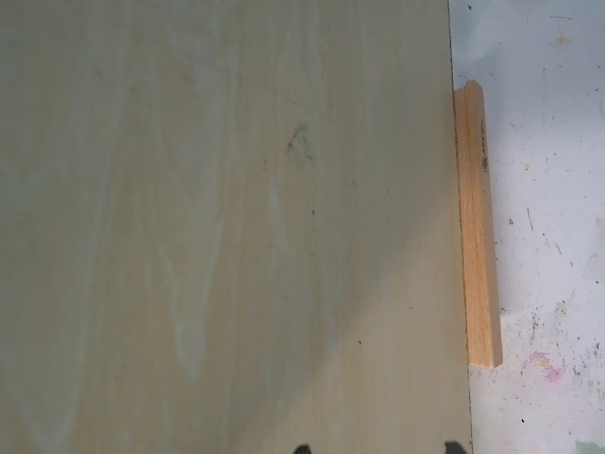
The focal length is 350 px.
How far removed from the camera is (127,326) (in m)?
0.10

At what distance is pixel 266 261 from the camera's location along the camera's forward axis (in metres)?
0.13

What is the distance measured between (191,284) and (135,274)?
0.049ft

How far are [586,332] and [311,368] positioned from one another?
24.4 centimetres

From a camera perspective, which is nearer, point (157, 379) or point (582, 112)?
point (157, 379)

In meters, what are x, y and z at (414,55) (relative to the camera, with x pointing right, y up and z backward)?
(0.073, 0.102, -0.223)

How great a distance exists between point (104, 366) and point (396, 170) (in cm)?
15.5

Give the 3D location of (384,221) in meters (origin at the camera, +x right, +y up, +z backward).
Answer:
(0.044, 0.002, -0.181)

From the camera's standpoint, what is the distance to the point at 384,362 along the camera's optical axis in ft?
0.55

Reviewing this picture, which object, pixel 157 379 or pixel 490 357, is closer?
pixel 157 379

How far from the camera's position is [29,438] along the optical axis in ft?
0.28

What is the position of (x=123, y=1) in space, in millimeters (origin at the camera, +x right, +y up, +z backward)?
(-47, 57, -112)

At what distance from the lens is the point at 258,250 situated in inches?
5.10

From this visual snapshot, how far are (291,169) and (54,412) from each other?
0.319 feet

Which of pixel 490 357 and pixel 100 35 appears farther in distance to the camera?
pixel 490 357

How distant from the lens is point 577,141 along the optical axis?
0.26m

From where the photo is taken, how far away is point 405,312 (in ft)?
0.61

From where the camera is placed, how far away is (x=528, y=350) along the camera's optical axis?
0.25 metres

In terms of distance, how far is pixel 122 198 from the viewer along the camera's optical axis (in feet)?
0.34

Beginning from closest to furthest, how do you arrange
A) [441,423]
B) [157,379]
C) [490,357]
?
[157,379], [441,423], [490,357]

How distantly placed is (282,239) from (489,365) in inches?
7.13

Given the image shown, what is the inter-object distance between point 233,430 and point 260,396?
0.042 ft

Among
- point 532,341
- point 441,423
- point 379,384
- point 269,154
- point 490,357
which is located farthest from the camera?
point 532,341
